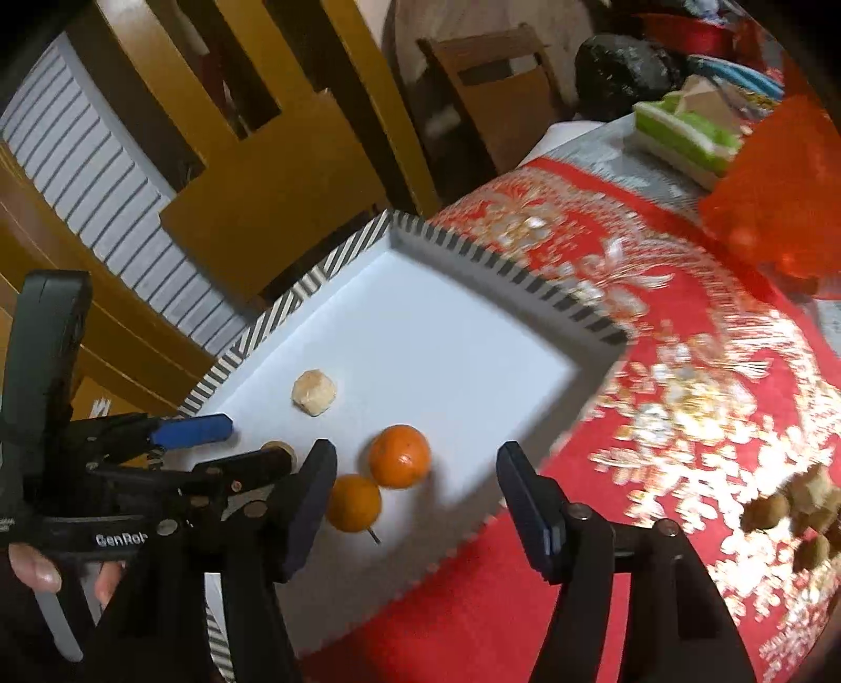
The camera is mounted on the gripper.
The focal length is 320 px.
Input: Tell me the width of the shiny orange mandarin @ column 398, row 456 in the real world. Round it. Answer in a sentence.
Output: From the image, the width of the shiny orange mandarin @ column 398, row 456 is estimated at 3 centimetres.
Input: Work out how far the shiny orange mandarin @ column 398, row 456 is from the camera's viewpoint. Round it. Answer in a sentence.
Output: The estimated depth of the shiny orange mandarin @ column 398, row 456 from the camera is 16 centimetres.
